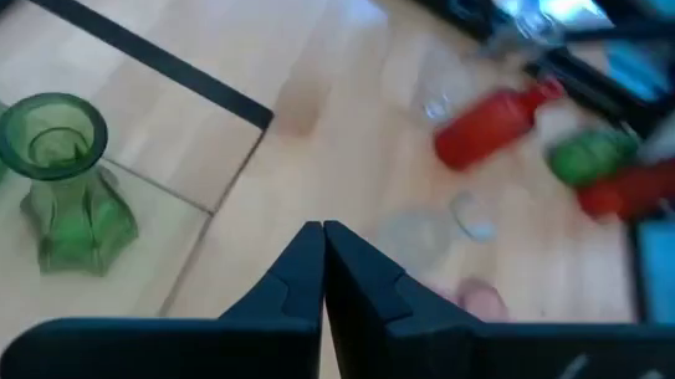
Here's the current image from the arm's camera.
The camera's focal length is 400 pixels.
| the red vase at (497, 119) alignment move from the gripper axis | 197 mm right and 33 mm down |
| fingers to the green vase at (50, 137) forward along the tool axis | 57 mm |
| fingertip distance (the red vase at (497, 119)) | 345 mm |
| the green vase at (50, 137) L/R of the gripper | left |
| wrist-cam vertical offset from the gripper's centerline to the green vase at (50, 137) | 12 mm up |
